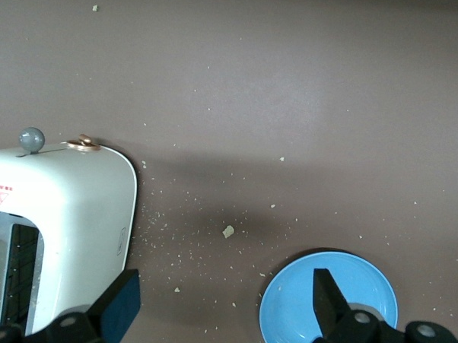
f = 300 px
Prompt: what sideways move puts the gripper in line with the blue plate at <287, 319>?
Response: Right 0.073 m.

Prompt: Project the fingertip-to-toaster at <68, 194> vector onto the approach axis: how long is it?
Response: 0.112 m.

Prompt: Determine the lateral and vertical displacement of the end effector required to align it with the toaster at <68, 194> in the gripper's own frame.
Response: Left 0.156 m, up 0.024 m.

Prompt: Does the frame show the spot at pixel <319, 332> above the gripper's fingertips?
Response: No.

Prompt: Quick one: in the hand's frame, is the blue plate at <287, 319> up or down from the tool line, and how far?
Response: Down 0.196 m.

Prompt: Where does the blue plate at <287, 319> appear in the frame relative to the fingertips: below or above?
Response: Below.

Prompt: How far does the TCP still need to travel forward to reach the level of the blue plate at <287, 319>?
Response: 0.261 m.

